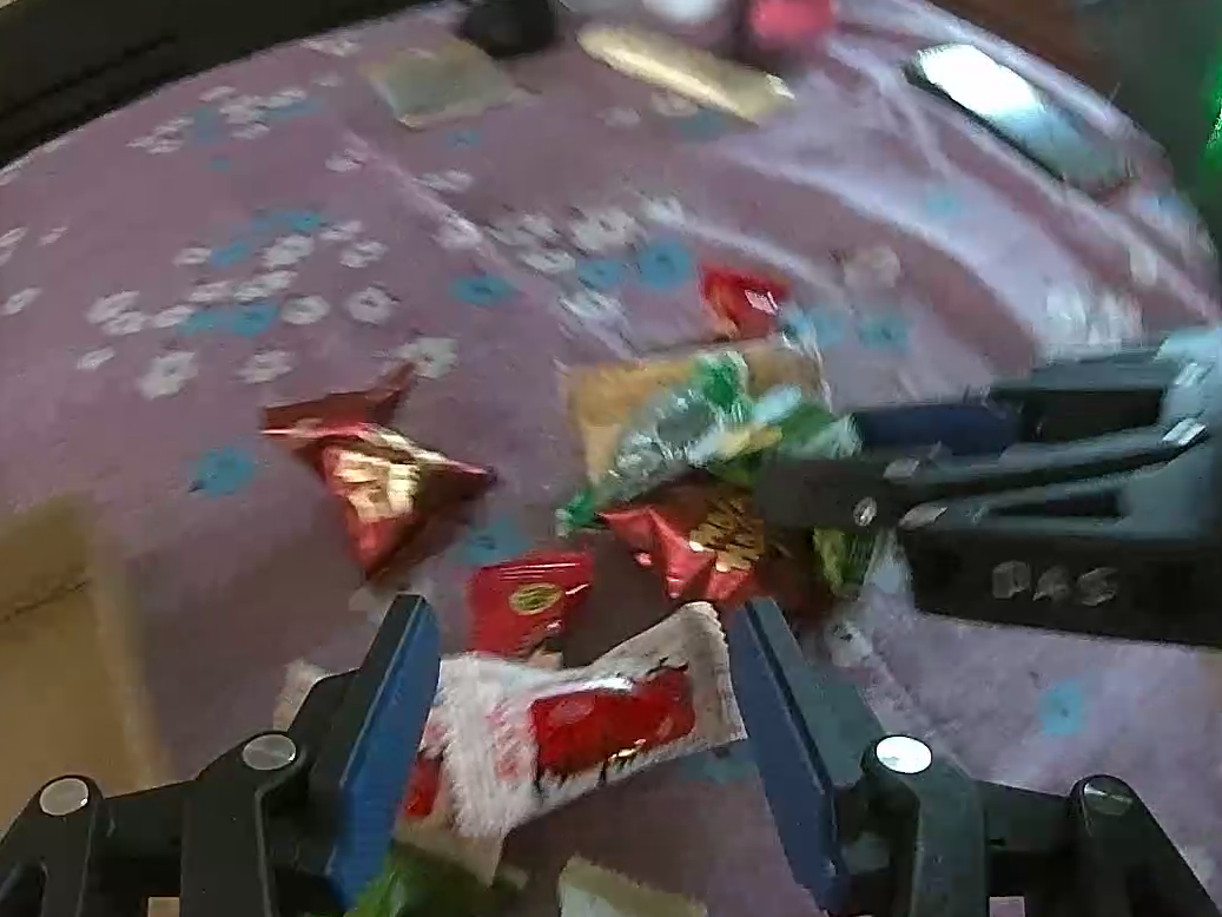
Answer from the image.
Input: To centre the purple flowered cloth @ (x=243, y=241) in the photo, should the camera be panned left or right?
Output: Left.
Input: Compared with the spot now at the image centre, does the purple flowered cloth @ (x=243, y=241) slip out of the picture earlier or later when the camera turns right?
Output: Earlier.
